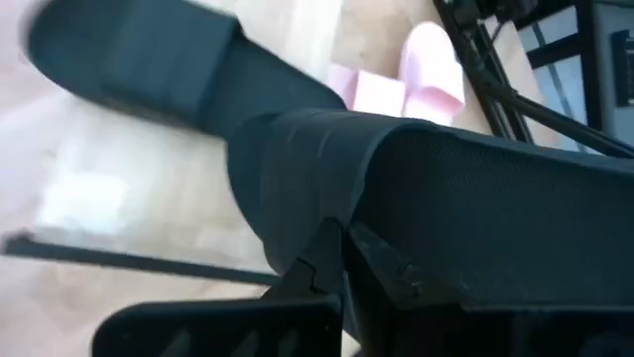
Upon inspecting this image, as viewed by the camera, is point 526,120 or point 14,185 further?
point 526,120

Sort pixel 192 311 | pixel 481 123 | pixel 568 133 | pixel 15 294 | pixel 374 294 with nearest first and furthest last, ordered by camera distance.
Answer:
pixel 192 311, pixel 374 294, pixel 15 294, pixel 568 133, pixel 481 123

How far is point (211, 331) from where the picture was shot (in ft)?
0.118

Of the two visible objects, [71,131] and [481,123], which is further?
[481,123]

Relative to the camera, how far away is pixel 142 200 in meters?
0.385

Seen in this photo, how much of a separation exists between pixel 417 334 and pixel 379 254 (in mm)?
29

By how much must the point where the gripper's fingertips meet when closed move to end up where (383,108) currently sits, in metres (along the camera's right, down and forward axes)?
(0.075, -0.116, 0.317)

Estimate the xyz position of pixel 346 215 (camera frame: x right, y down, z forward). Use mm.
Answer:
(9, 11, 105)

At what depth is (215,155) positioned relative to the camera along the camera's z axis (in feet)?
1.379

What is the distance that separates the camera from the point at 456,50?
588 mm

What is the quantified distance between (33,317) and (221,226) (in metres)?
0.214

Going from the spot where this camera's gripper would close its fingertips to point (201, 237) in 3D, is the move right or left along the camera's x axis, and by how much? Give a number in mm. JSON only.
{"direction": "left", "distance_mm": 162}

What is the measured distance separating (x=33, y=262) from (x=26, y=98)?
0.176 m

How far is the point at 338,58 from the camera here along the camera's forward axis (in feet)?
1.619

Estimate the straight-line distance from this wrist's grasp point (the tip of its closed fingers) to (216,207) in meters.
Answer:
0.344

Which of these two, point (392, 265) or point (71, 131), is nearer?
point (392, 265)

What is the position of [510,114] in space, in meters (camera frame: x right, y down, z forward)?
(0.379, -0.133, 0.631)

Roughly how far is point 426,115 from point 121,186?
424 mm

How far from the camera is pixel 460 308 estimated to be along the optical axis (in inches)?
1.50

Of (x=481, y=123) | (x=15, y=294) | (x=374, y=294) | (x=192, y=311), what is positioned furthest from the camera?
(x=481, y=123)

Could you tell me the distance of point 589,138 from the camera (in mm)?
512

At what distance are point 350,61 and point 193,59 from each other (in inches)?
11.14

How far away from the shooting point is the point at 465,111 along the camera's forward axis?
60.2cm

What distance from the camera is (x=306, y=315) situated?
0.116ft

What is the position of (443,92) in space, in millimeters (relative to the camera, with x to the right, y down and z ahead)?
(180, -129, 465)

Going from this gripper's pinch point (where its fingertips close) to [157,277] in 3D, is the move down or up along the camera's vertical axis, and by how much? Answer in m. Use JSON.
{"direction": "down", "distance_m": 0.098}

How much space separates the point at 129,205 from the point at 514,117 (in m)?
0.684
